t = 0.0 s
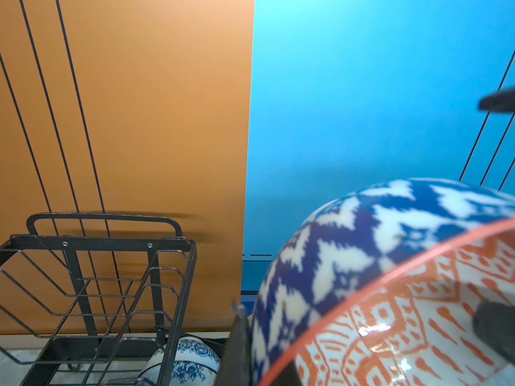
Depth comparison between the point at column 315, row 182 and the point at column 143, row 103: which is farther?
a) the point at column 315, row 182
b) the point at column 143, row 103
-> a)
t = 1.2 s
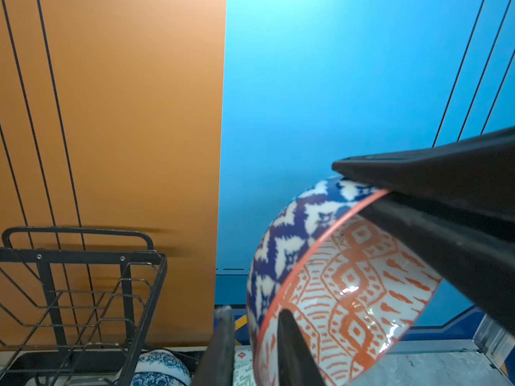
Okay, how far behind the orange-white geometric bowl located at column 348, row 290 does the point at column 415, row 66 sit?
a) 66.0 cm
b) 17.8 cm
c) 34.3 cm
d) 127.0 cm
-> b)
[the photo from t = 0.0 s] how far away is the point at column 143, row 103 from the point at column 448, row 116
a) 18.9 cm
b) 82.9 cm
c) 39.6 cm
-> c)
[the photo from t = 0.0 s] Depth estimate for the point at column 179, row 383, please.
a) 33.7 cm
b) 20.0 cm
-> a)
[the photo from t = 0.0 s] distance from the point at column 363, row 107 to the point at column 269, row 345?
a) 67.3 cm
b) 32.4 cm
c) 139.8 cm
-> b)
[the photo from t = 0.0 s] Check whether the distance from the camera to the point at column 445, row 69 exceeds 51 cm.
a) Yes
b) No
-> b)
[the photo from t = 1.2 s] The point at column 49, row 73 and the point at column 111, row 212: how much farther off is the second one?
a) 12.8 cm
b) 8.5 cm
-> b)
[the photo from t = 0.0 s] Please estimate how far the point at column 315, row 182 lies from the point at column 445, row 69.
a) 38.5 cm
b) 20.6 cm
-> b)
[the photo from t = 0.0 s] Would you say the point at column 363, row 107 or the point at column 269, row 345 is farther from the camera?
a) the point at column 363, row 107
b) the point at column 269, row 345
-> a)
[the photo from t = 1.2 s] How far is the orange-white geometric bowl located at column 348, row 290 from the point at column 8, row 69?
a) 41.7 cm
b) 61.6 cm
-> a)
